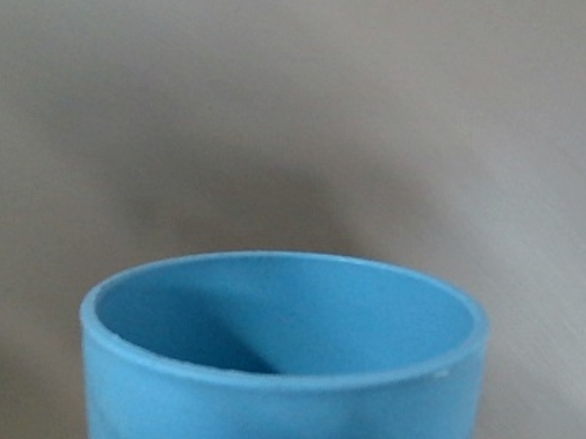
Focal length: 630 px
Prompt: Estimate how far from the lens the point at x=258, y=340 is.
A: 0.153 meters
B: 0.071 meters
Response: A

Prompt: The point at x=528, y=211 — depth?
A: 0.392 meters
B: 0.111 meters
C: 0.059 meters
D: 0.208 meters
Response: D

Prompt: please estimate depth for the point at x=426, y=420
A: 0.098 meters
B: 0.047 meters
C: 0.207 meters
D: 0.435 meters
Response: A

Prompt: depth of the point at x=69, y=64
A: 0.234 meters
B: 0.463 meters
Response: A

Prompt: So how far away from us is the point at x=53, y=84 in this picture?
A: 0.097 meters
B: 0.151 meters
C: 0.235 meters
D: 0.062 meters
Response: C

Prompt: How far is the point at x=235, y=77 from where the picture was taken?
A: 0.224 meters
B: 0.126 meters
C: 0.398 meters
Response: A

